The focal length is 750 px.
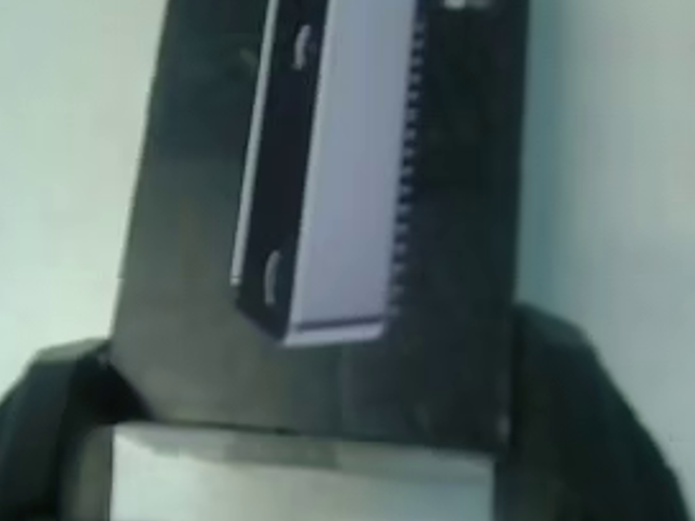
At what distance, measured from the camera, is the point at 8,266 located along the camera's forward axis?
15.9 cm

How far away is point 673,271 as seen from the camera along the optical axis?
0.478 feet

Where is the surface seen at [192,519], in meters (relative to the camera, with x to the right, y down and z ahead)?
(-0.029, 0.049, 0.136)

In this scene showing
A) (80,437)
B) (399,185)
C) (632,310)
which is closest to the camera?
(80,437)

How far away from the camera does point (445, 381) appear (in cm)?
9.6

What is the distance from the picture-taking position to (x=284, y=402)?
0.096 metres

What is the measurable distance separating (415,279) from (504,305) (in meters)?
0.012

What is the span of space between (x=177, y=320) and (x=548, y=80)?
0.316 ft

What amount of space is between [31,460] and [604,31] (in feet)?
0.452

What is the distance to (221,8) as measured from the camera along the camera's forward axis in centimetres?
11.8

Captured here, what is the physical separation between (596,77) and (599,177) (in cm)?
2.1

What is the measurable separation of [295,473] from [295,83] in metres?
0.069

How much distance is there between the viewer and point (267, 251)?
104 mm

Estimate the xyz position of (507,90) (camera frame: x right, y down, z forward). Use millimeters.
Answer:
(22, -23, 111)

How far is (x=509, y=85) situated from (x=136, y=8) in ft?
0.327

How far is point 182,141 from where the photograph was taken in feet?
0.363

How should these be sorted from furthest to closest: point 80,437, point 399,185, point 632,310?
1. point 632,310
2. point 399,185
3. point 80,437

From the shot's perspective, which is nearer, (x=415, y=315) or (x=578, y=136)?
(x=415, y=315)

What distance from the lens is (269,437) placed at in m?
0.097

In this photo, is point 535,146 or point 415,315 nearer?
point 415,315

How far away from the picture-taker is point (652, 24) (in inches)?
6.42

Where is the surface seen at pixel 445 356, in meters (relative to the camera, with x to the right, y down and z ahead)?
(0.013, 0.012, 0.097)
